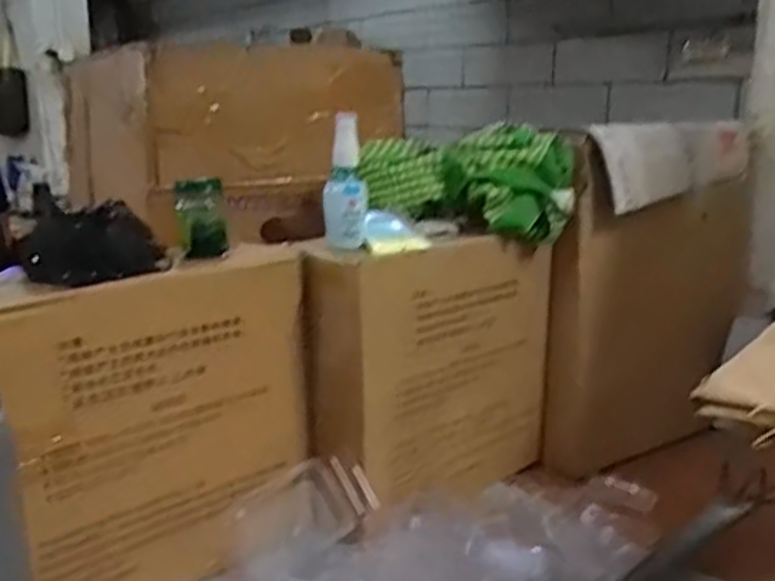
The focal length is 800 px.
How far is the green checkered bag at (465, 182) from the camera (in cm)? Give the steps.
Opposite edges: (359, 150), (574, 193)
Real size ≈ 22.6 cm
Size in pixels = √((574 - 359)² + (193 - 150)²) = 219 px
Depth = focal length · real size / size in pixels = 800 · 22.6 / 219 = 82.6 cm
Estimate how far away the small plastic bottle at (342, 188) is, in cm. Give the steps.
Opposite edges: (345, 111), (345, 250)
Real size ≈ 12.6 cm
Size in pixels = 250 - 111 = 139 px
Depth = focal length · real size / size in pixels = 800 · 12.6 / 139 = 72.5 cm
